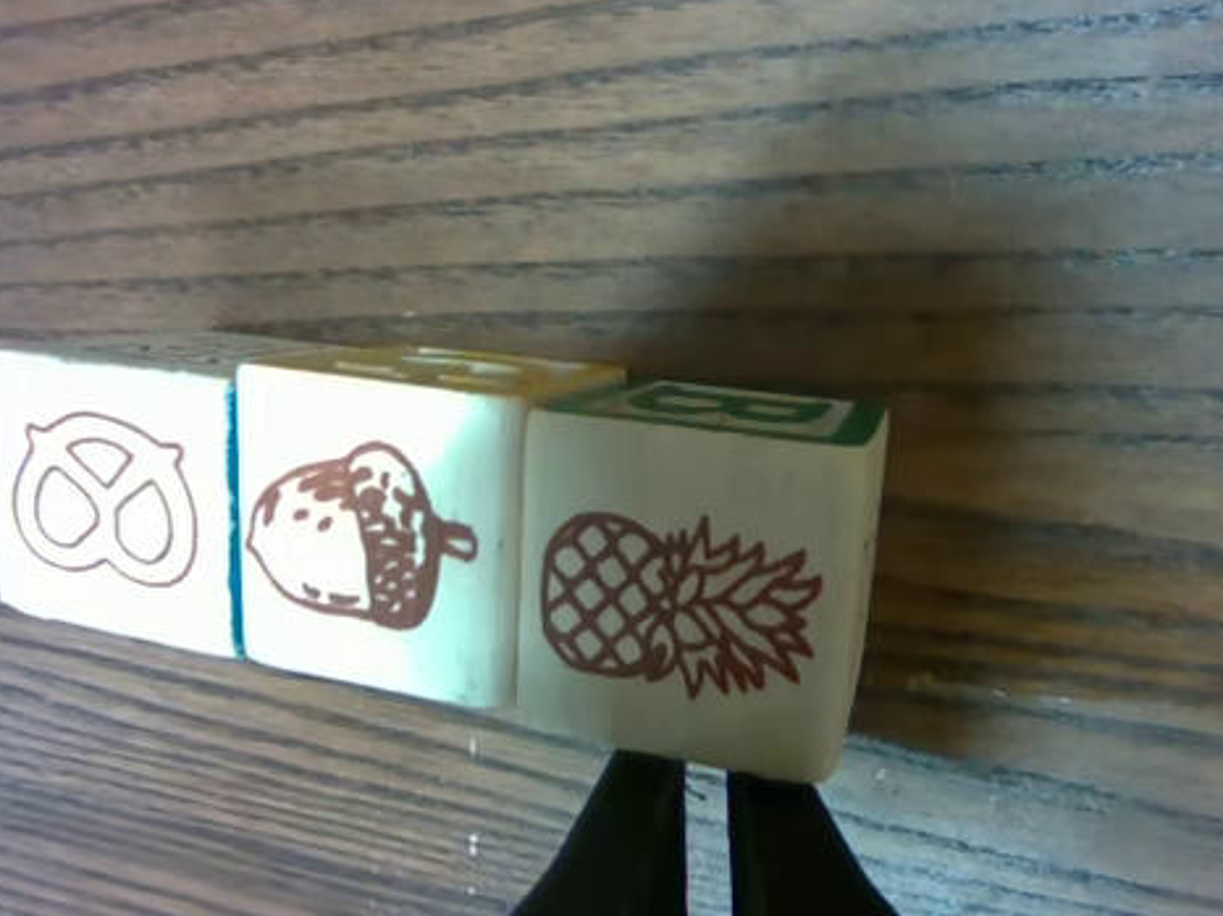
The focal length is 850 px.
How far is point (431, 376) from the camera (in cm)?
8.3
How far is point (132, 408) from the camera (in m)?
0.083
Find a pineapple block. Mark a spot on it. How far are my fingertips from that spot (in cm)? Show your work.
Where the fingertips would meet: at (727, 752), depth ≈ 9.5 cm
Pineapple block: at (699, 507), depth ≈ 7.2 cm
Forward = object depth − fingertip depth = 7.2 − 9.5 = -2.3 cm
Right of the fingertips ≈ -0.2 cm
Down from the fingertips ≈ -2.9 cm
Distance = √(forward² + right² + down²) = √((-2.3)² + (-0.2)² + (-2.9)²) = 3.7 cm
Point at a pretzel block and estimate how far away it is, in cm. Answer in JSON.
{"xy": [111, 426], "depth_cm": 8.4}
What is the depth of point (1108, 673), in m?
0.096
